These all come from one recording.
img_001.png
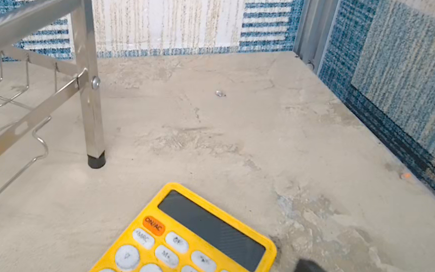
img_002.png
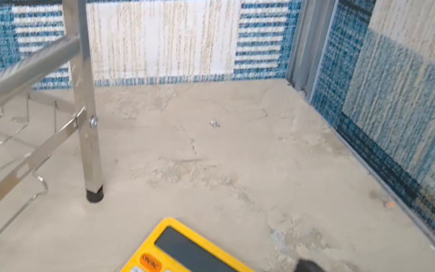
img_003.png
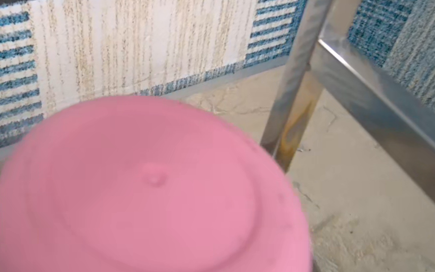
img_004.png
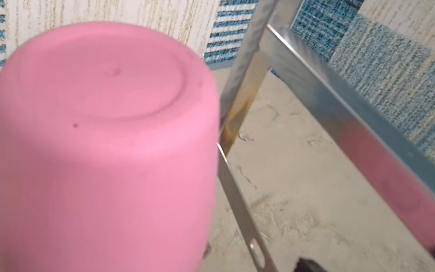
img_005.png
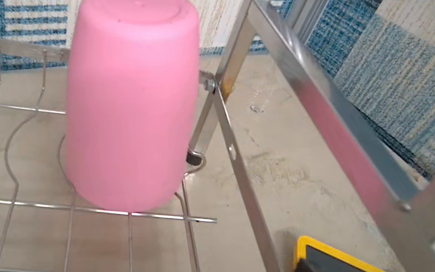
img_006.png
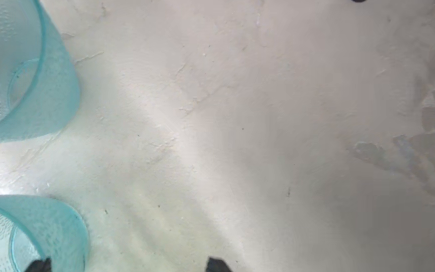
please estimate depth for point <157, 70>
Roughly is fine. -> The depth is 0.25 m.
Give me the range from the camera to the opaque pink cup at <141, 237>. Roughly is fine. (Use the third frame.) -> It's roughly 0.06 m from the lens.
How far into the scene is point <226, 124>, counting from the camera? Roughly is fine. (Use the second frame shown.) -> Close to 0.42 m.
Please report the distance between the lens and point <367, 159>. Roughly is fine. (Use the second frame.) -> Somewhere near 0.48 m.
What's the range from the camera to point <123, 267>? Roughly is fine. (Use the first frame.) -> Its depth is about 0.22 m.
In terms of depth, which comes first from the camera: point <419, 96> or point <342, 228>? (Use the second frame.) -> point <342, 228>
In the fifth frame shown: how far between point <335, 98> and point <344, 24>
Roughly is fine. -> About 0.40 m apart.
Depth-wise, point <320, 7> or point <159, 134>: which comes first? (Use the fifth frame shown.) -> Point <159, 134> is closest.
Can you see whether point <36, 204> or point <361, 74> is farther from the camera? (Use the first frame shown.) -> Point <361, 74>, by depth.
